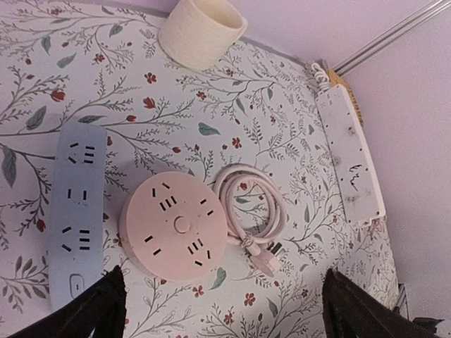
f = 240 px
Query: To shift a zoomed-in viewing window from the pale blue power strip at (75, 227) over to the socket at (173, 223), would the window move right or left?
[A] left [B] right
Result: B
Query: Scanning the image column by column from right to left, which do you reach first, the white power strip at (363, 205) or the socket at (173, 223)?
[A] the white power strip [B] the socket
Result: A
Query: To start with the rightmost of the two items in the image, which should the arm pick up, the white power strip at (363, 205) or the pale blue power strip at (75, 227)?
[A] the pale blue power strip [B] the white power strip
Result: B
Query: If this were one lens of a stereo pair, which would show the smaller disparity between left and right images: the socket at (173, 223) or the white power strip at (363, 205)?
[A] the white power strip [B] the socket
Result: A
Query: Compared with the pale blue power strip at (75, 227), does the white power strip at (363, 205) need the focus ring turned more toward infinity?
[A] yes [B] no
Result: A
